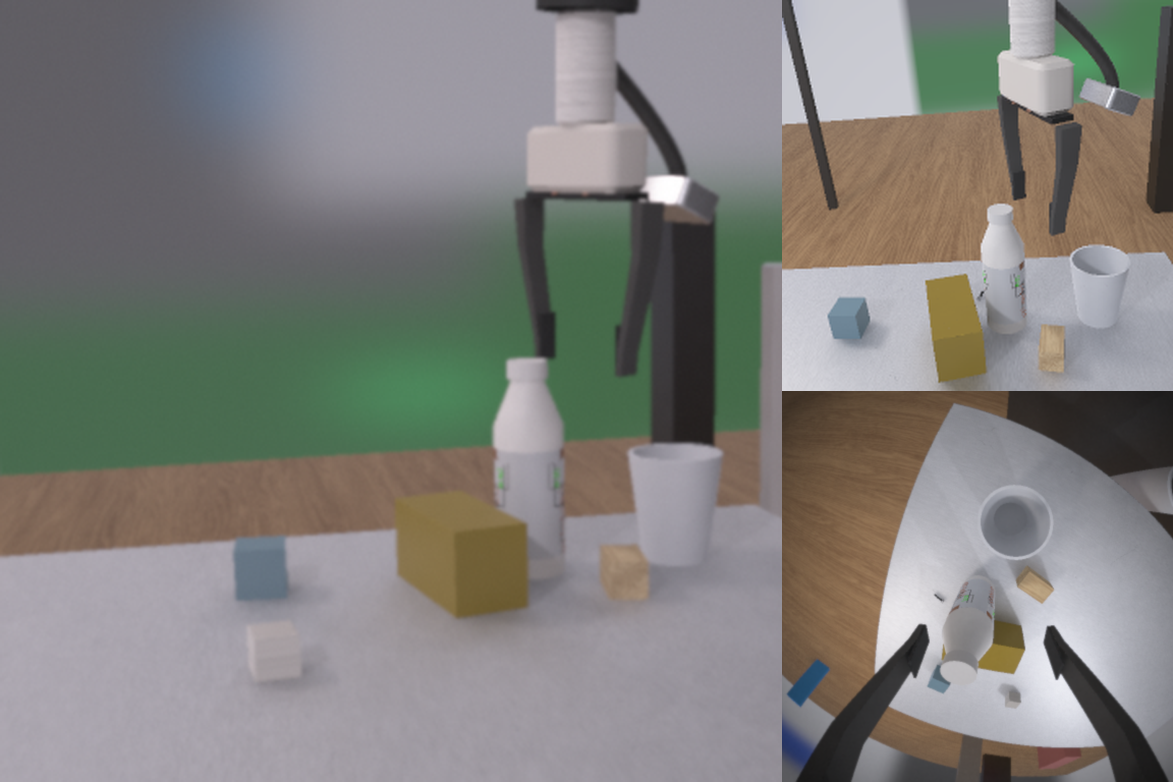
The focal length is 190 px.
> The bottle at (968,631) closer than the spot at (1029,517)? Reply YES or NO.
YES
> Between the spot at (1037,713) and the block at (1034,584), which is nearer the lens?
That would be the block at (1034,584).
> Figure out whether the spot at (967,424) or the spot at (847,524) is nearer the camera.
The spot at (967,424) is nearer.
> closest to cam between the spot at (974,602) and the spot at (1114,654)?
The spot at (974,602) is nearer.
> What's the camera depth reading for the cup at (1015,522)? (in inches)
The depth is 9.6 inches.
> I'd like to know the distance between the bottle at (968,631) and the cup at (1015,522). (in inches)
Approximately 6.2 inches.
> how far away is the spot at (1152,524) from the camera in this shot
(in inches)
Around 8.4 inches.
